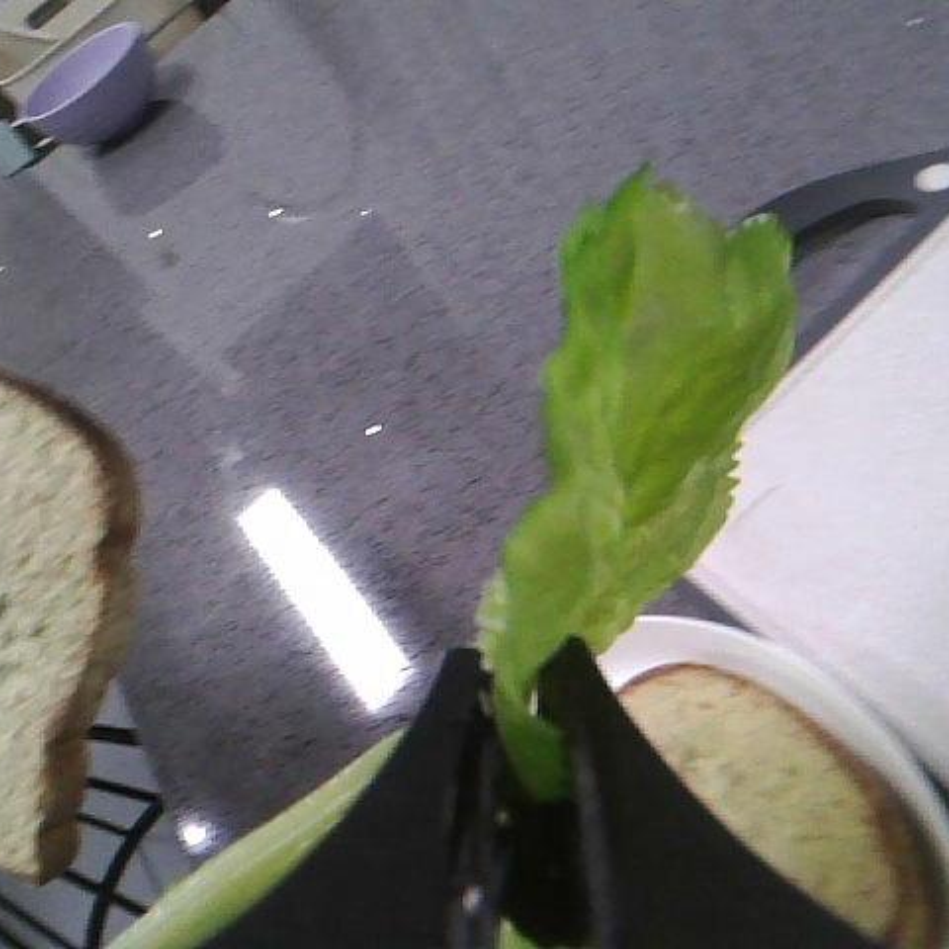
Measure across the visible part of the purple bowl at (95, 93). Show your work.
Real size ≈ 11.3 cm
Edges: (54, 135), (145, 44)
Size in the image = sqrt((145 - 54)^2 + (135 - 44)^2) = 129 px
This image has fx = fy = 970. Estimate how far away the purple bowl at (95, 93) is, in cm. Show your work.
Distance = focal length * real size / size in the image = 970 * 11.3 / 129 = 85.0 cm
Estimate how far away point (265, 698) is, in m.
0.394
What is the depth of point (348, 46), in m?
0.774
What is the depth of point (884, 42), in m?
0.474
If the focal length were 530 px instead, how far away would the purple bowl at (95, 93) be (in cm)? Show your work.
Distance = focal length * real size / size in the image = 530 * 11.3 / 129 = 46.4 cm
